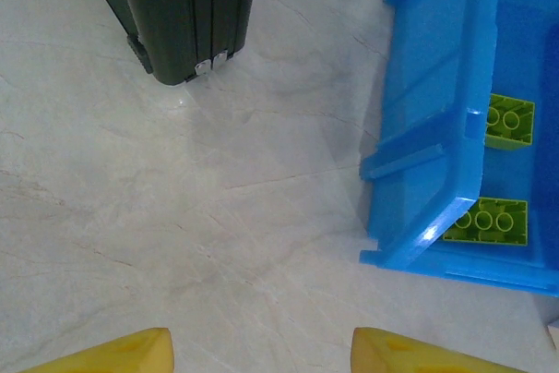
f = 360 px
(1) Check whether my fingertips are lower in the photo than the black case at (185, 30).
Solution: yes
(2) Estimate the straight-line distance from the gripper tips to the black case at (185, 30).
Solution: 6.1 inches
